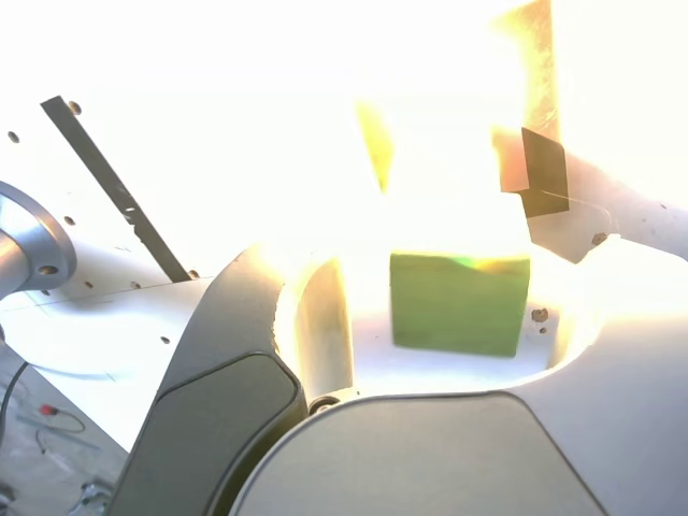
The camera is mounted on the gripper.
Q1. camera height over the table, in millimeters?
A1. Around 217 mm

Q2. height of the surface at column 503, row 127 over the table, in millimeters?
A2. Around 0 mm

